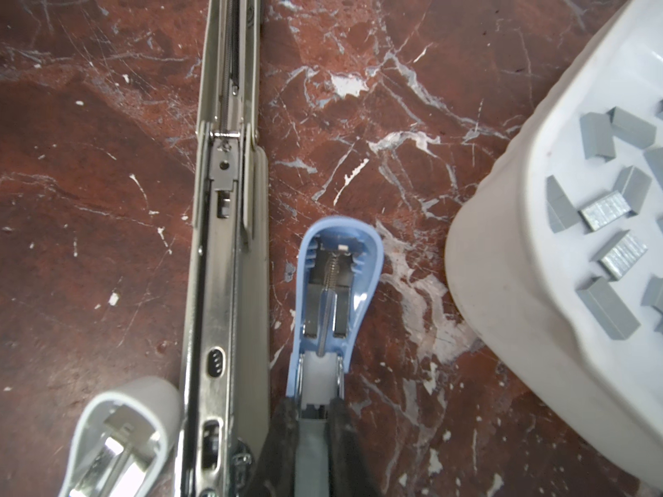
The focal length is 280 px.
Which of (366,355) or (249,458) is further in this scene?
(366,355)

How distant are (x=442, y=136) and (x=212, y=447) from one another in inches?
6.95

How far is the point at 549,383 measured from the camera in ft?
0.366

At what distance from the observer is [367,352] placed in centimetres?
13.1

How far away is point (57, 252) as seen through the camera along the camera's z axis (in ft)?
0.382

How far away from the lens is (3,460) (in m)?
0.096

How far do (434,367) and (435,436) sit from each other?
0.088 ft

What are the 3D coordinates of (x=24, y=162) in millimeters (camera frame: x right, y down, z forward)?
(-147, -39, 122)

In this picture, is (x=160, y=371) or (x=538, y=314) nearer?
(x=538, y=314)

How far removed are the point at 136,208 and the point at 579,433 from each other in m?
0.217

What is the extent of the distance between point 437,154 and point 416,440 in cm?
13.6

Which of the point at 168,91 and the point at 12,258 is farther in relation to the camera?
the point at 168,91

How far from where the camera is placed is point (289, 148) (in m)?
0.148

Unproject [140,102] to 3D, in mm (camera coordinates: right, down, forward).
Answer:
(-101, -72, 139)

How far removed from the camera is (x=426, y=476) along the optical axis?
0.124 m

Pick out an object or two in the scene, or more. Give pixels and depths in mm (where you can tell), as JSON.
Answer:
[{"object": "long stapler", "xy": [226, 258], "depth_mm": 103}, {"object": "blue stapler", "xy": [334, 280]}, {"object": "red marble table", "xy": [49, 215], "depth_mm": 119}, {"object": "white tub", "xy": [489, 266], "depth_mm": 106}, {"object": "staples", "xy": [624, 255], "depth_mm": 158}, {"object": "small white stapler", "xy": [123, 430], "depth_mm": 75}]

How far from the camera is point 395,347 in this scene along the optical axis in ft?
0.439

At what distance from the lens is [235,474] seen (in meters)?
0.099
